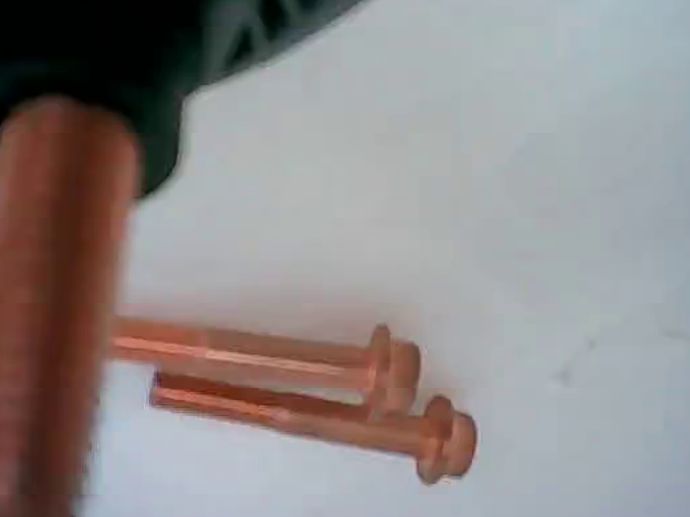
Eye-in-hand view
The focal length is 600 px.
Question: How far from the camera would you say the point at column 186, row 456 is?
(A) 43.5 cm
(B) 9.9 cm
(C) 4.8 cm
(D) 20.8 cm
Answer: (D)

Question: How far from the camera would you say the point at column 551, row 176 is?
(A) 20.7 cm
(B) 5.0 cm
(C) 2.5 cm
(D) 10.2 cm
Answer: (A)

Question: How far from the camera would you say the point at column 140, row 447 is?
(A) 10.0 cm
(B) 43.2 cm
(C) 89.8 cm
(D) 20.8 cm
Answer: (D)

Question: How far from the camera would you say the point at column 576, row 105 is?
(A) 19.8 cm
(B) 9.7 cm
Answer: (A)

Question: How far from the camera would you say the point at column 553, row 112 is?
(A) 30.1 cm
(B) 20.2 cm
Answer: (B)

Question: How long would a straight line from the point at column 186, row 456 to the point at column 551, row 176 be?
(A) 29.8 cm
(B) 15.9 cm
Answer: (B)

